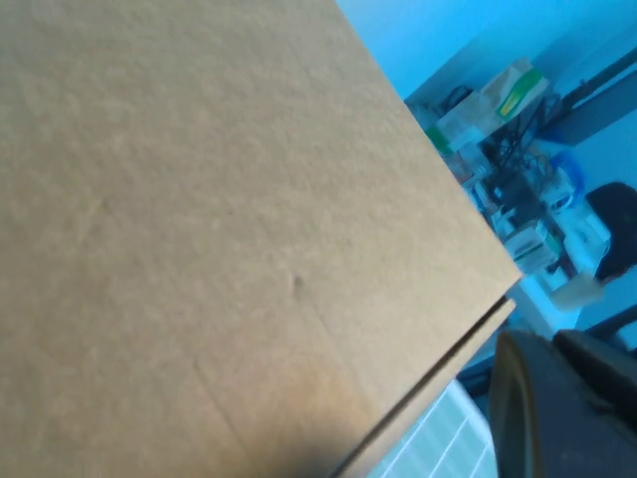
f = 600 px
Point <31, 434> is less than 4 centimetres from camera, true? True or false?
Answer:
false
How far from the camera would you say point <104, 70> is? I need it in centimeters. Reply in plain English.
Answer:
Point <104, 70> has a depth from the camera of 10.4 centimetres.
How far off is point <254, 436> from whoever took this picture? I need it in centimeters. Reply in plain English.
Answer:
The z-distance from the camera to point <254, 436> is 8.5 centimetres.
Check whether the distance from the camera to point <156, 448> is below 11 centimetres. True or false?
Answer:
true
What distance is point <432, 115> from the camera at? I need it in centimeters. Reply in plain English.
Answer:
Point <432, 115> appears at a camera distance of 130.1 centimetres.
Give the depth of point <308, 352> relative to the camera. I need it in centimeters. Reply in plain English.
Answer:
In this image, the depth of point <308, 352> is roughly 10.2 centimetres.
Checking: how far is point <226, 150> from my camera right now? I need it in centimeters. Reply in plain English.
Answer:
From the lens, point <226, 150> is about 11.7 centimetres away.
